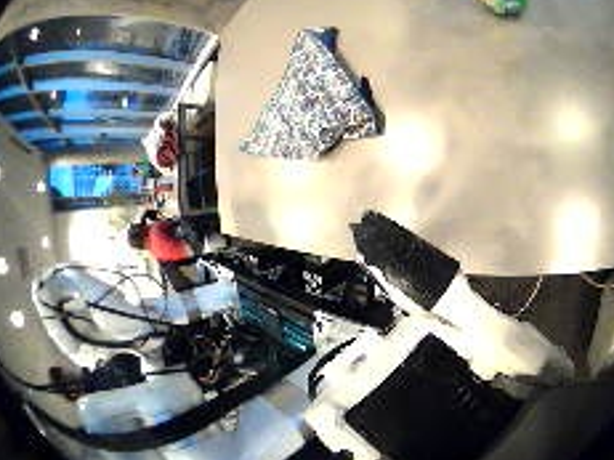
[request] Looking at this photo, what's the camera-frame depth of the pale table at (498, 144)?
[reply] 0.166 m.
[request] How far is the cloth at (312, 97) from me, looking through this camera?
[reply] It's roughly 0.302 m from the lens.
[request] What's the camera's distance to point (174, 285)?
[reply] It's 0.825 m away.
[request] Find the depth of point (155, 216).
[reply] Estimated at 2.433 m.
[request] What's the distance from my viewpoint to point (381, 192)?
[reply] That's 0.297 m.
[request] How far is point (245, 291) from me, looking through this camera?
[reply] It's 0.581 m away.
